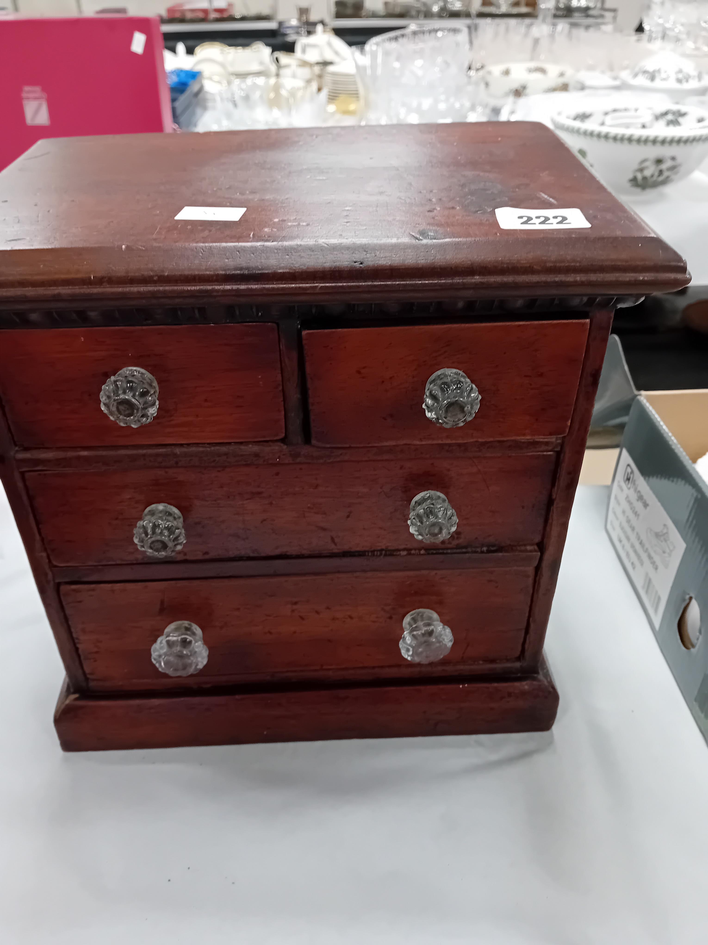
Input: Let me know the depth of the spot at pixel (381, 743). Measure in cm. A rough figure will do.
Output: approximately 72cm
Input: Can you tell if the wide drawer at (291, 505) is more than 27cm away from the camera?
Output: yes
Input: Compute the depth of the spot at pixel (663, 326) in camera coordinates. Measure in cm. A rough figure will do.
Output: approximately 94cm
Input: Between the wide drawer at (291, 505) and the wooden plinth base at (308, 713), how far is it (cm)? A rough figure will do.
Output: approximately 16cm
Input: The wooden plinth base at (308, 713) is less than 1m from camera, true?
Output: yes
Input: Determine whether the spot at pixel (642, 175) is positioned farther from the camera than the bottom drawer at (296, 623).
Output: yes
